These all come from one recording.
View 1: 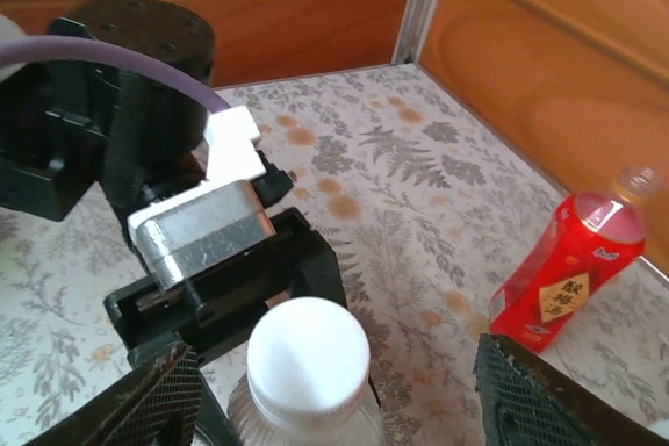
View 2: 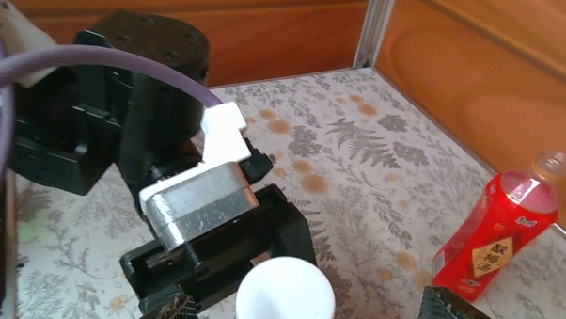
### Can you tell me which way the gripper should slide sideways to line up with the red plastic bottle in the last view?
right

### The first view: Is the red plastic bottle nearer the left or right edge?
right

